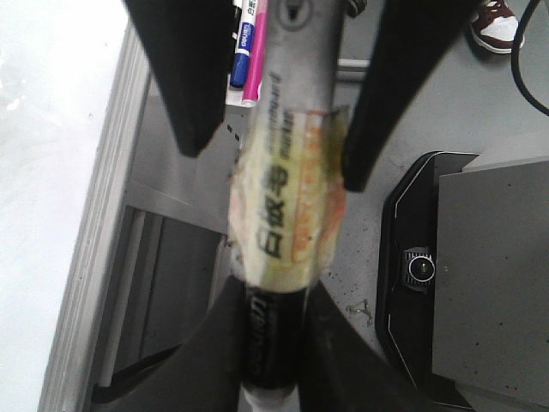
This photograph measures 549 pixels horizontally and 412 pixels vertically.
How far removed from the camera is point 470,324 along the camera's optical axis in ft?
2.164

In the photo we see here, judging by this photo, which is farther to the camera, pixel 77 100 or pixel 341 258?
pixel 341 258

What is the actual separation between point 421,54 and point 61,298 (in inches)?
8.89

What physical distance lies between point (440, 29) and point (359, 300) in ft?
3.205

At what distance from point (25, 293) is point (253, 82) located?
26.7cm

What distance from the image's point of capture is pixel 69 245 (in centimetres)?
23.0

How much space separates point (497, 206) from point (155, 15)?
2.165 ft

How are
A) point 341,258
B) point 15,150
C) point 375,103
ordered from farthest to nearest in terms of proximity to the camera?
point 341,258 > point 15,150 > point 375,103

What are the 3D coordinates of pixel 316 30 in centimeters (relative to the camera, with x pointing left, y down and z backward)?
(-0.7, -2.8, -7.6)

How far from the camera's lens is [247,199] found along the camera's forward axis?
0.092m

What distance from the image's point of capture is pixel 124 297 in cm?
35.0

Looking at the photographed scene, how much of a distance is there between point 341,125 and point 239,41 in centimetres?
35.8

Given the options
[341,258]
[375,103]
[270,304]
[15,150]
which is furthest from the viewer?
[341,258]

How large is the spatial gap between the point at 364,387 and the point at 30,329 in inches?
8.18

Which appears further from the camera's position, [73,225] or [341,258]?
[341,258]

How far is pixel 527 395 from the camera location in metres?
0.522

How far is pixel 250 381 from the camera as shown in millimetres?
101

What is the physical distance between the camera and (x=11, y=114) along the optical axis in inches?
8.41

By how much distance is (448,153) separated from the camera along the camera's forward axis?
3.085 ft

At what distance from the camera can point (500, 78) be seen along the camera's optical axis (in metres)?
1.052

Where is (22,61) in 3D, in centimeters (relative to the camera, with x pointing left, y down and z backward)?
(12.8, -6.5, -21.7)

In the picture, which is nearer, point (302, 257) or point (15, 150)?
point (302, 257)

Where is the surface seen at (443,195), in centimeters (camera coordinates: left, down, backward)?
(-31.9, 1.2, -80.7)
